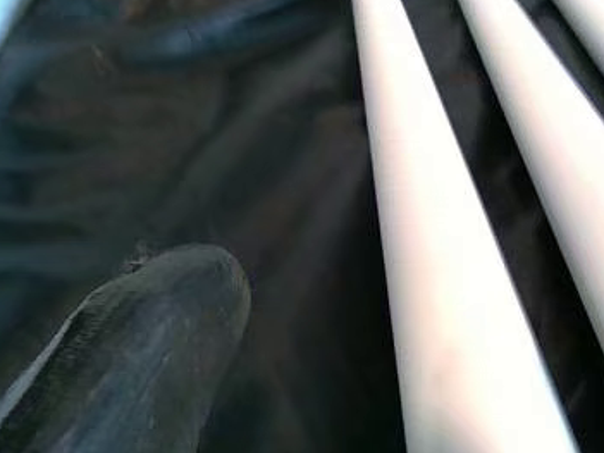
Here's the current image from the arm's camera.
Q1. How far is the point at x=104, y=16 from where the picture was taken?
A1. 32.6cm

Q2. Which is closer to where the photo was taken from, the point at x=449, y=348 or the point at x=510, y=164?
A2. the point at x=449, y=348

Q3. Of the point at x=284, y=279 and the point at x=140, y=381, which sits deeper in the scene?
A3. the point at x=284, y=279

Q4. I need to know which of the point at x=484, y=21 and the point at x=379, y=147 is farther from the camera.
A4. the point at x=484, y=21

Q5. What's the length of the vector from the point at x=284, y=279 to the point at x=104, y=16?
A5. 19.4cm

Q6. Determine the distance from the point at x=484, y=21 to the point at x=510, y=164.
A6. 9.5cm

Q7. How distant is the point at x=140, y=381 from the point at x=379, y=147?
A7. 15.3cm

